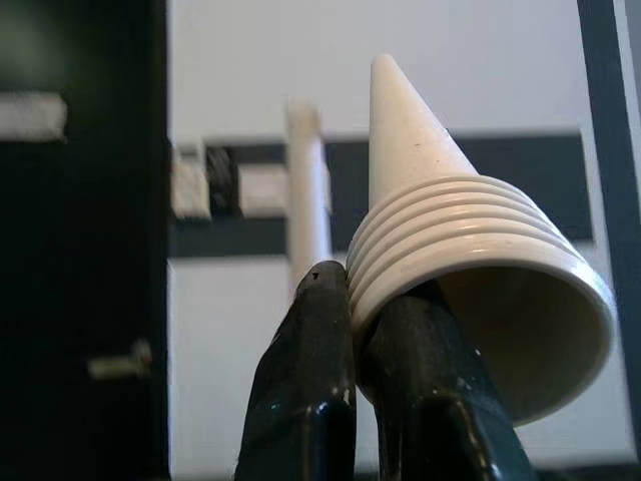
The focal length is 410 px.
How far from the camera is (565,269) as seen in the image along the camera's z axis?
0.066 m

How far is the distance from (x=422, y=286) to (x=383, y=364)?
15 millimetres

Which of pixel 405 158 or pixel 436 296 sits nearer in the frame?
pixel 436 296

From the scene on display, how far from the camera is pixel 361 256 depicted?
8.1cm

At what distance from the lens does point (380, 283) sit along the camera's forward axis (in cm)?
7.0

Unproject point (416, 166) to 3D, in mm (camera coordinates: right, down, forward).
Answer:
(24, -17, 101)

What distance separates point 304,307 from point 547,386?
0.054m

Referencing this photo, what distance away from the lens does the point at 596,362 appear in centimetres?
7.4

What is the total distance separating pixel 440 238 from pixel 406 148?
46 millimetres

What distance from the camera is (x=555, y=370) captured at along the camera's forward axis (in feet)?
0.263

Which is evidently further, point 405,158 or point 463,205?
point 405,158

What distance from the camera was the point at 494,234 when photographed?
6.7 centimetres

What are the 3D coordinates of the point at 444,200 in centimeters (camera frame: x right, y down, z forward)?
(2.3, -0.6, 7.6)

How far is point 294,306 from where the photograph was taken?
0.070 metres

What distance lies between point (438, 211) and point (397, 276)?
1.5 cm

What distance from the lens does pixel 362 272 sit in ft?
0.254

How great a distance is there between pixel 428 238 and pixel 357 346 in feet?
0.075

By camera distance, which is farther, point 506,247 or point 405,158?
point 405,158

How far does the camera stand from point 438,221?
7.2cm

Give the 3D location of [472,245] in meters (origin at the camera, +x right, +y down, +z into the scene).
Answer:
(0.025, 0.002, 0.066)

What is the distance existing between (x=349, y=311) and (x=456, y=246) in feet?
0.068
